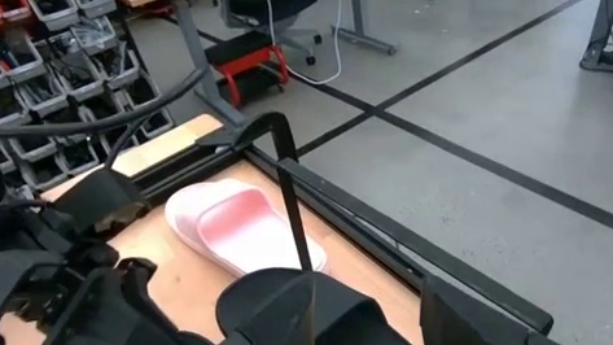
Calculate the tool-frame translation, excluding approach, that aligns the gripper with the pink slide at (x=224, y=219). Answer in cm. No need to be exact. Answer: left 13, down 11
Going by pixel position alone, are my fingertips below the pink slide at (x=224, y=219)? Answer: yes
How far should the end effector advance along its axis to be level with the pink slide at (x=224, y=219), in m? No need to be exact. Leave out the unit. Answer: 0.36
